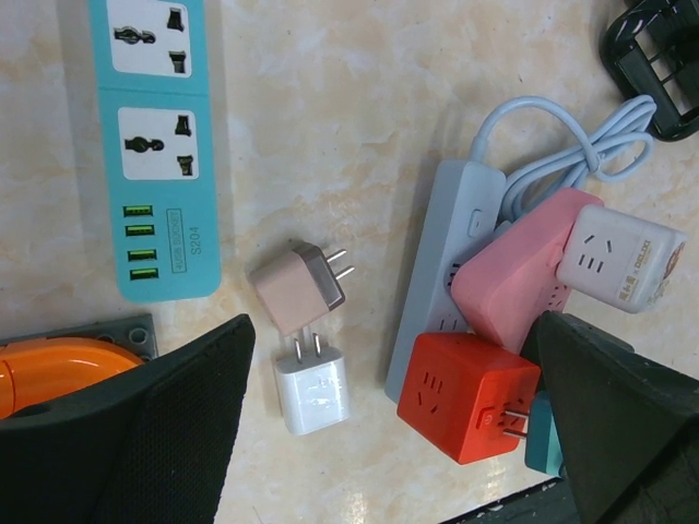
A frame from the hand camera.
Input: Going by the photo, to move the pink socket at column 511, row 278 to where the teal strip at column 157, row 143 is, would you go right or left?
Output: left
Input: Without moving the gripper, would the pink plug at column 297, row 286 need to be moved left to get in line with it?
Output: No.
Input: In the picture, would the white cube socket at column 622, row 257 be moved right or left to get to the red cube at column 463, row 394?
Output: left
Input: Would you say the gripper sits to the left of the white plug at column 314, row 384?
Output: No.
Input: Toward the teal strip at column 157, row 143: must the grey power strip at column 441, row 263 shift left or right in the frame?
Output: left
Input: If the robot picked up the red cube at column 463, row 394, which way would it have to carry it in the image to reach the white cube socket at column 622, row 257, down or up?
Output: up
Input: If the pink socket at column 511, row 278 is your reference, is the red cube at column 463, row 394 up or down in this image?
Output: down
